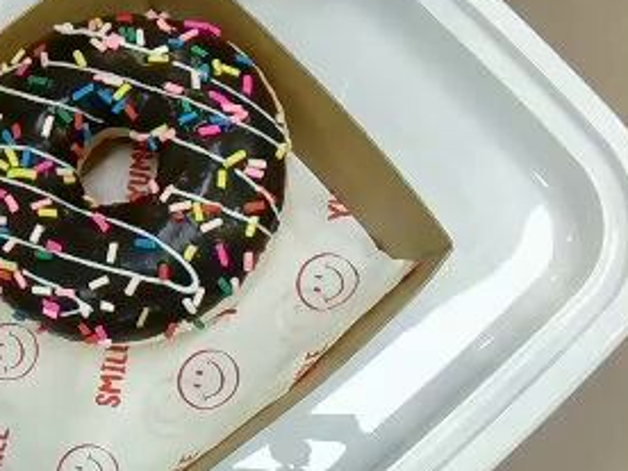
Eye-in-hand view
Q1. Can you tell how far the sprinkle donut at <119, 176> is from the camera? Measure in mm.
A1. Roughly 222 millimeters from the viewpoint.

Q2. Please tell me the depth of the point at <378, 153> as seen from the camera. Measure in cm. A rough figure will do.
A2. Approximately 22 centimeters.

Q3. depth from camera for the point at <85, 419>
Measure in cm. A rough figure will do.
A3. I'd estimate 21 centimeters.

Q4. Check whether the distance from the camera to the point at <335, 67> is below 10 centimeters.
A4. nope

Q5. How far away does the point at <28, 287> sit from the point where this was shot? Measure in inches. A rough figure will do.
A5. Roughly 8 inches from the viewpoint.

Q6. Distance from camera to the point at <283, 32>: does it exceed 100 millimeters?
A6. yep

